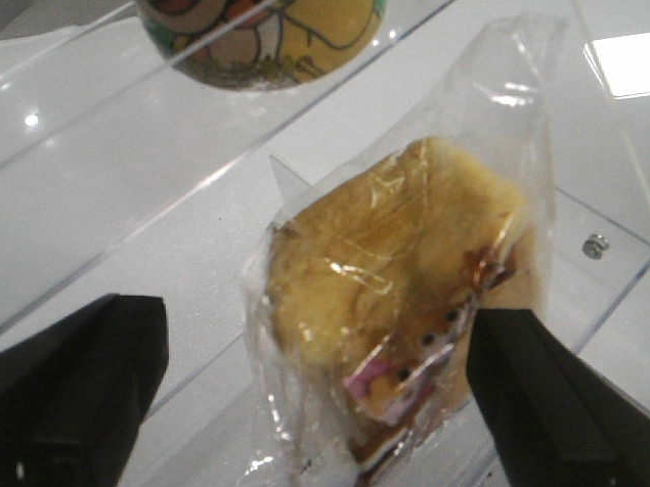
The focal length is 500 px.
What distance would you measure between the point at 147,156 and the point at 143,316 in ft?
1.043

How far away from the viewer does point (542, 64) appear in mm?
395

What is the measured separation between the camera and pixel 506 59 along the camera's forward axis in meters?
0.402

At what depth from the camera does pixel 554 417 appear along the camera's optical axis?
0.250 feet

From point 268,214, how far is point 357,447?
0.791 ft

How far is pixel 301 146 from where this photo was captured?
37.9 centimetres

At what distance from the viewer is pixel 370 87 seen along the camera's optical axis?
0.404 meters

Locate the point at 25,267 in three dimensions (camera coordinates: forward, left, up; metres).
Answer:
(0.344, 0.203, -0.016)

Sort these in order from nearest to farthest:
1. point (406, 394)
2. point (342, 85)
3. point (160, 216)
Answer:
point (406, 394), point (160, 216), point (342, 85)

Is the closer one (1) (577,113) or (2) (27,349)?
(2) (27,349)

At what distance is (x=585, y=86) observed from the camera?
379 millimetres

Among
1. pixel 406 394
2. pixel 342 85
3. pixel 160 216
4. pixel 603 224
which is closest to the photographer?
pixel 406 394

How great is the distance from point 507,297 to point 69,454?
10.5cm

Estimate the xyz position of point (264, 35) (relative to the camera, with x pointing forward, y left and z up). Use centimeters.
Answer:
(11.7, 1.4, 4.9)

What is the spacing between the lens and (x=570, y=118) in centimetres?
36.4

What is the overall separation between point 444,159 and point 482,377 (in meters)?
0.062

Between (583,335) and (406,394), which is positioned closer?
(406,394)

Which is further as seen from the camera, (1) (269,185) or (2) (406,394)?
(1) (269,185)

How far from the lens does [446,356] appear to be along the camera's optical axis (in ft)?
0.376

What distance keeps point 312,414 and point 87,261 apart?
26.9cm

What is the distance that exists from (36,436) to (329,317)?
6.2 cm

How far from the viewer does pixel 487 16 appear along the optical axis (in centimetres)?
43.5

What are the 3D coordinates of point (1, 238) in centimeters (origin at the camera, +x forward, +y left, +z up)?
(35.9, 22.9, 0.3)
